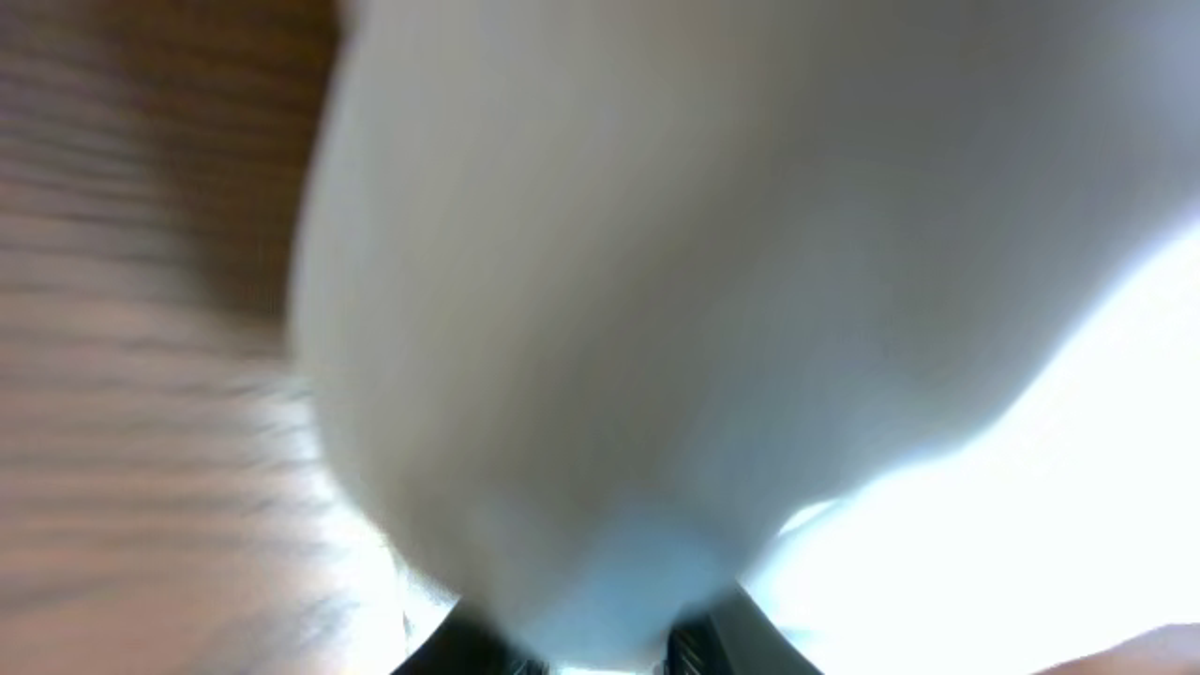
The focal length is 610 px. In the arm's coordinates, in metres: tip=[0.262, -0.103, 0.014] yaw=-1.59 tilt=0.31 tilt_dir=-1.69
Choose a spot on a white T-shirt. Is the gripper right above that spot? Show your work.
White T-shirt: pixel (713, 282)
Where the gripper would land: (556, 445)
Gap right in the image: about 0.030 m
Gap up in the image: about 0.031 m
Image right, in the arm's axes = (cos(yaw), sin(yaw)) = (cos(-1.59), sin(-1.59)) = (-0.019, -1.000)
Image up, in the arm's axes = (-sin(yaw), cos(yaw)) = (1.000, -0.019)
Move = gap right * image right + gap up * image up = 0.030 * (-0.019, -1.000) + 0.031 * (1.000, -0.019) = (0.030, -0.031) m
Goal = tip + move = (0.262, -0.103) + (0.030, -0.031) = (0.292, -0.134) m
Distance to move = sqrt(0.030^2 + (-0.031)^2) = 0.043 m
Lined up (within 0.02 m)? 0.043 >= 0.02, so no
